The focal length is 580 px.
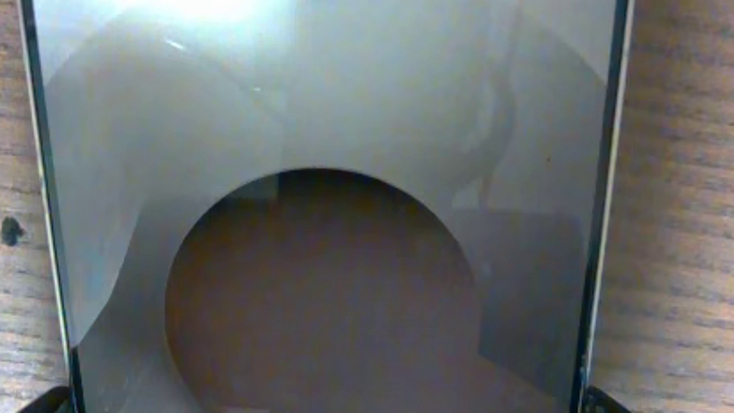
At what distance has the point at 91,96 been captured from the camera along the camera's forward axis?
80 millimetres

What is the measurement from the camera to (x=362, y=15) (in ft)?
0.256

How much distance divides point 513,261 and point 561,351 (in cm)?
1.7

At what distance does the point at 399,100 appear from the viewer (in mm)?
81

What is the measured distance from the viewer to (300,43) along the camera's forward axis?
3.10 inches

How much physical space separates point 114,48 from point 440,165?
4.9cm

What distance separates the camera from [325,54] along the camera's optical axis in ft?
0.259

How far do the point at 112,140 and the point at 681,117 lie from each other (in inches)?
3.28

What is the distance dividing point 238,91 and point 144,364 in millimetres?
46

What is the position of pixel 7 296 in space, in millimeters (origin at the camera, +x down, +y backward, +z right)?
(15, -89, -58)

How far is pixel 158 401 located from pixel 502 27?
77 mm

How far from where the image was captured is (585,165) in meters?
0.085

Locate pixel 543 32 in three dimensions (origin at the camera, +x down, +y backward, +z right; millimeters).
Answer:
(-23, -80, 24)

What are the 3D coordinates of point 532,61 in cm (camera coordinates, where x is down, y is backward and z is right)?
(-2.0, -8.1, 2.3)

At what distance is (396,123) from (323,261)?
0.91 inches

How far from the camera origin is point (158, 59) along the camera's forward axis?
0.258 feet

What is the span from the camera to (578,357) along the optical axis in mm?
92

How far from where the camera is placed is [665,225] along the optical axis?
92 millimetres
